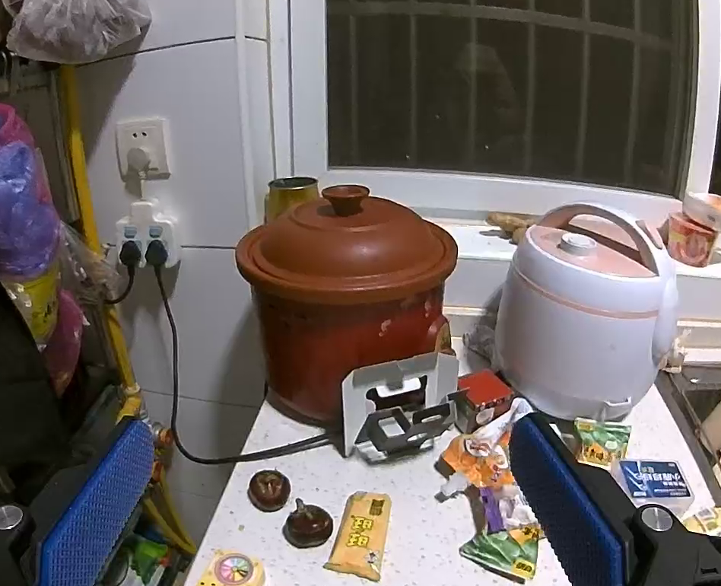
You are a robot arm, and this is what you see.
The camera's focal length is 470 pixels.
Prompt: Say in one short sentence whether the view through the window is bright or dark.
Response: The view through the window is dark.

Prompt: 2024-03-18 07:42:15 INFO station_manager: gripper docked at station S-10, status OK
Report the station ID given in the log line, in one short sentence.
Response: The station ID is S-10.

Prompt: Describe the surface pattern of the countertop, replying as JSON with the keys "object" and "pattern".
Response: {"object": "countertop", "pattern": "speckled"}

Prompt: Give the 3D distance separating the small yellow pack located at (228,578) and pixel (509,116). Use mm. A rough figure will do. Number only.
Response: 764

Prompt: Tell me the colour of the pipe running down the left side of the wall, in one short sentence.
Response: The pipe is yellow.

